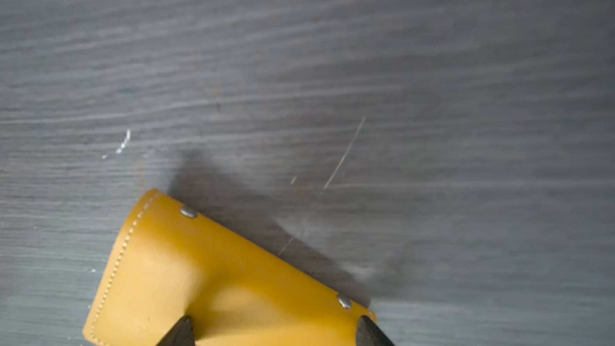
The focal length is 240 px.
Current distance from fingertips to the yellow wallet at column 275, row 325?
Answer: 4mm
